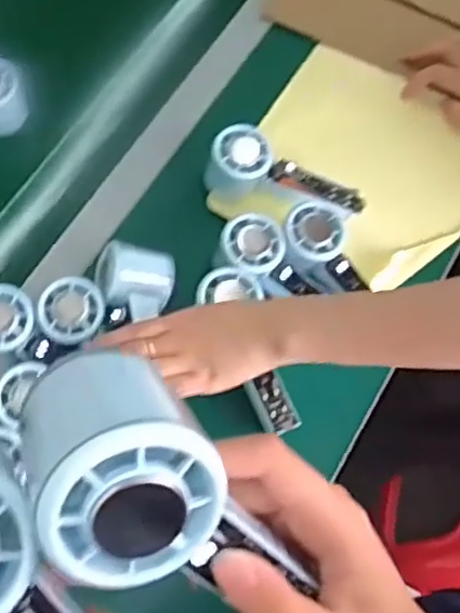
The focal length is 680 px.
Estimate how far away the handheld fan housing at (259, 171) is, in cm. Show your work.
Edge pixels: (203, 181), (362, 199)
True span ≈ 15.7 cm
Apparent span = √((362 − 203)² + (199 − 181)²) = 160 px
Depth = focal length × true span / apparent span = 680 × 15.7 / 160 = 66.7 cm
